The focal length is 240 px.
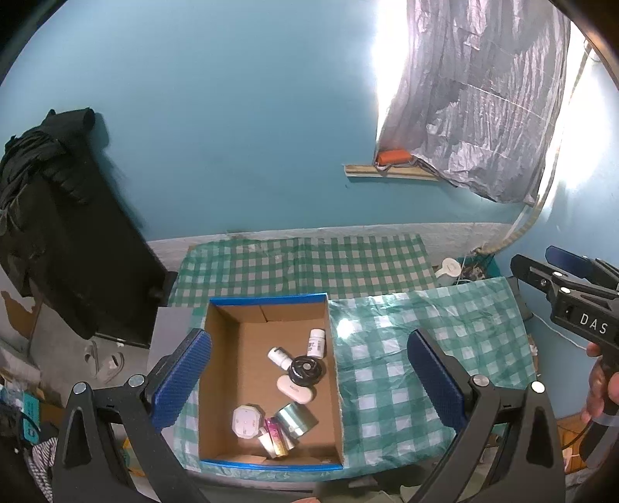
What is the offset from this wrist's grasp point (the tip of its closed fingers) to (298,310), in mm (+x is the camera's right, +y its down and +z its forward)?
(-19, 64, 332)

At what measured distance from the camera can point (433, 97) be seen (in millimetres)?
601

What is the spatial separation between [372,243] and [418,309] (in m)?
0.57

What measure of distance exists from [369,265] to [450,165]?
0.55 metres

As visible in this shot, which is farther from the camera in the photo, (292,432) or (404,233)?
(404,233)

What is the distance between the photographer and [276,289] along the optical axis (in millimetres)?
945

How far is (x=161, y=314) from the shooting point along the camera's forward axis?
508 mm

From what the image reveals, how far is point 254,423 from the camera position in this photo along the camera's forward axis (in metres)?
0.35

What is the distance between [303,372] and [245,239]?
790 millimetres

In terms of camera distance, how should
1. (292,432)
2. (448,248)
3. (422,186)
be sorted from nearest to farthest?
(292,432) < (422,186) < (448,248)

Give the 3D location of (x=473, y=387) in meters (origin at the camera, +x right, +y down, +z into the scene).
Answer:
(0.061, 0.047, 0.062)

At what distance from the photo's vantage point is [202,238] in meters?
1.06

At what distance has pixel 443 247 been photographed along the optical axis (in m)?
1.18

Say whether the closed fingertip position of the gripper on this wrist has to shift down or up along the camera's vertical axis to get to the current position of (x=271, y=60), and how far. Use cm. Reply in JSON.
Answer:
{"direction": "up", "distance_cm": 60.1}

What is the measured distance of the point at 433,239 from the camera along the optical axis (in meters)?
1.12

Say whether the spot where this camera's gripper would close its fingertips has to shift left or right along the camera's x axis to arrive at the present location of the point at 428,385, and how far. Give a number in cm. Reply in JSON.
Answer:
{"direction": "right", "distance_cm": 5.4}

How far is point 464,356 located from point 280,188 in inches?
31.95

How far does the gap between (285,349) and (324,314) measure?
10.8 centimetres

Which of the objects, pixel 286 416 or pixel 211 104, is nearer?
pixel 286 416

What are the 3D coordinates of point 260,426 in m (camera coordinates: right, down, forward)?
(-0.090, 0.314, 0.364)

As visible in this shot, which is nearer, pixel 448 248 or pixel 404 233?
pixel 404 233

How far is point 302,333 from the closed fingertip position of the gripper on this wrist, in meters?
0.37

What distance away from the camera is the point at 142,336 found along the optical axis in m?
0.96

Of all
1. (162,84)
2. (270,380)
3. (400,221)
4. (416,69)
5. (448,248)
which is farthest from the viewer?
(448,248)

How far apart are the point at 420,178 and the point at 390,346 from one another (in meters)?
0.65

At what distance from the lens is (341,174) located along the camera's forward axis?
0.83 m

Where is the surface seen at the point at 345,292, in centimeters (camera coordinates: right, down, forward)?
(14.8, 12.6, 92.2)
